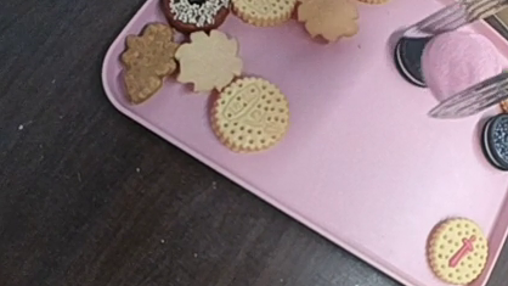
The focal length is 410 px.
Prompt: What would you say the width of one of the cookies is?
Response: 49 mm

Prompt: From this vantage point, how far off is the cookies?
Response: 249 mm

Prompt: In this picture, how far from the camera is the pink tray?
Response: 272 mm

